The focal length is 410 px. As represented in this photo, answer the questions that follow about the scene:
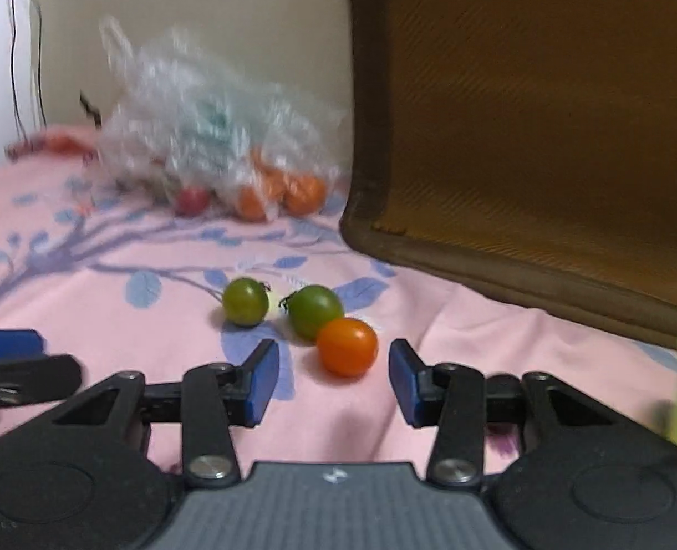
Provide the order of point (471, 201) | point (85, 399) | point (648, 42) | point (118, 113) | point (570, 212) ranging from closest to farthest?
point (85, 399)
point (648, 42)
point (570, 212)
point (471, 201)
point (118, 113)

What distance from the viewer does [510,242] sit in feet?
0.959

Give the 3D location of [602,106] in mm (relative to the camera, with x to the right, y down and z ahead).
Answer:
(187, -115, 229)

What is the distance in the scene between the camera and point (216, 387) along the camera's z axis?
0.279 feet

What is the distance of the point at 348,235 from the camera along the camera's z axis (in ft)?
1.059

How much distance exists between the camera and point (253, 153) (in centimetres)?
33.9

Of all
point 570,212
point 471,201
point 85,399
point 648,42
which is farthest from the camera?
point 471,201

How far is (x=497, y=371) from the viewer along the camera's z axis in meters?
0.194

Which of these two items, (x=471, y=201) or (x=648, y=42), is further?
(x=471, y=201)

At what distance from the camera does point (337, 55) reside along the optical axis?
321 millimetres

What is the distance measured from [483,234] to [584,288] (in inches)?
3.55

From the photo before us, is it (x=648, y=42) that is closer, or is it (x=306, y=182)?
(x=648, y=42)

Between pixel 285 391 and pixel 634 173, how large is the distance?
0.902 ft

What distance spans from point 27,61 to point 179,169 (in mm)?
565

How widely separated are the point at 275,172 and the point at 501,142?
187mm

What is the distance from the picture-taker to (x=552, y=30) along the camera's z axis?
0.221 metres

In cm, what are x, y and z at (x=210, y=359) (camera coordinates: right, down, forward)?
(-6.4, 4.3, 19.9)

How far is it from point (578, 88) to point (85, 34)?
62.6cm

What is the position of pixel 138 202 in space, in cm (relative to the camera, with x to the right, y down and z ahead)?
(-19.3, -6.8, 36.0)

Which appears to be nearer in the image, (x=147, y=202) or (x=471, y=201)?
(x=471, y=201)

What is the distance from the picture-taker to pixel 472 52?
0.259 meters

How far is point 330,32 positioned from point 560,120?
20.5cm

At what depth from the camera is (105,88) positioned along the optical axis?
0.485 metres
